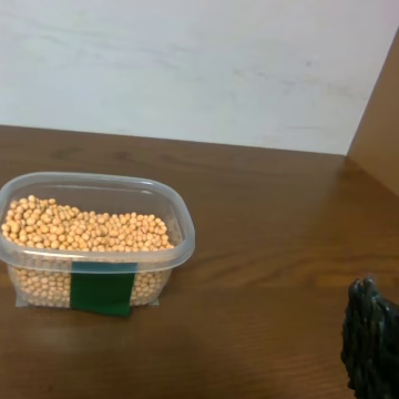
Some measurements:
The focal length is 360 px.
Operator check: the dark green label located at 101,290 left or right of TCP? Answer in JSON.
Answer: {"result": "left"}
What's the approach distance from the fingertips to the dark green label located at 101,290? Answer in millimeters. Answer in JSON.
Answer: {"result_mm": 149}
